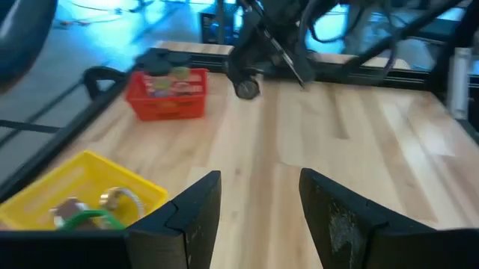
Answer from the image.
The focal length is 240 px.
Is the red basket @ (170, 107) beyond where the jaws end up after a 20 cm advance along their pointing direction? (Y/N)

Y.

my fingertips and the yellow basket @ (88, 174), less than 20 cm apart? (Y/N)

N.

Is the red basket @ (170, 107) left or right of the gripper, and by how much? Answer in centimetres. A rough figure will do.

14 to the left

